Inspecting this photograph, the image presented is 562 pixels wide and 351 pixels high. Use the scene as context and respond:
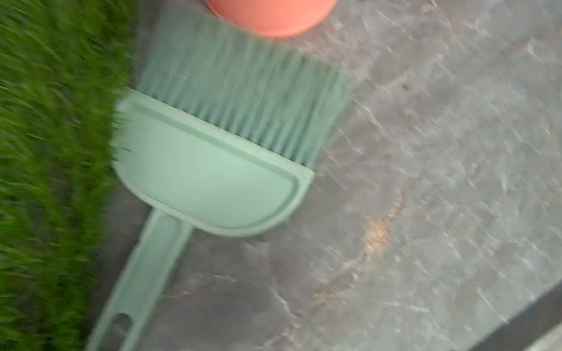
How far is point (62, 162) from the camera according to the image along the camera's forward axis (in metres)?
0.158

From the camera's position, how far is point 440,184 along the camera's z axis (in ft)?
0.620

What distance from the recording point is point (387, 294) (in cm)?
17.4

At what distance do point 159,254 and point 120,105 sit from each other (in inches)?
3.27

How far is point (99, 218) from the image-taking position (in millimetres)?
168

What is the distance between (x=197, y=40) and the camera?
20.6 cm

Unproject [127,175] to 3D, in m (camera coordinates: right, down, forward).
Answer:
(-0.085, 0.000, 0.186)

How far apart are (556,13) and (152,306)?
0.993 feet

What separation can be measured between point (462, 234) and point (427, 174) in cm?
3.7

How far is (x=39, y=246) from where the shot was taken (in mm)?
145

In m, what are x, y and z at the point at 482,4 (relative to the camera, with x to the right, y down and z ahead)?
(0.134, -0.106, 0.220)

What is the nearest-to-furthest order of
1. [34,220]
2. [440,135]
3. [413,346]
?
[34,220]
[413,346]
[440,135]

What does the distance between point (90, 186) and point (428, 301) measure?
0.182 m

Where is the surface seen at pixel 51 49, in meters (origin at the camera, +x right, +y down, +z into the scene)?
(-0.110, -0.056, 0.164)

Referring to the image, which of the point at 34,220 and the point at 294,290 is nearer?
the point at 34,220

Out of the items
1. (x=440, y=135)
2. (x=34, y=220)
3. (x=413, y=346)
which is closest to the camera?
(x=34, y=220)

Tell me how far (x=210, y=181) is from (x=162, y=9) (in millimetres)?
110

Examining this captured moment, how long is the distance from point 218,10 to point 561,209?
23.0cm

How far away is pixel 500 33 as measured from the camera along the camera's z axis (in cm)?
21.5

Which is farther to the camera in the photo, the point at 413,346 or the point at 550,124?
the point at 550,124

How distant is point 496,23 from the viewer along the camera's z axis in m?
0.217

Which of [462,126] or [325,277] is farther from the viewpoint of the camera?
[462,126]

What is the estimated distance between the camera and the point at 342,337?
0.168 metres
